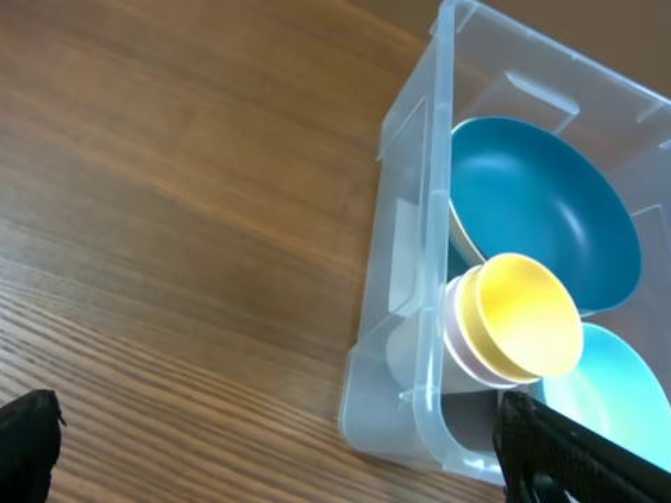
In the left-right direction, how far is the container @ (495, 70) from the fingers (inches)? right: 8.1 inches
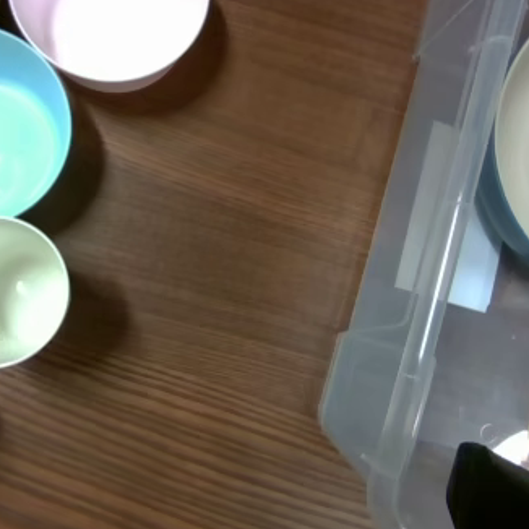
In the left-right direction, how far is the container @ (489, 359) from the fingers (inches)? right: 8.0 inches
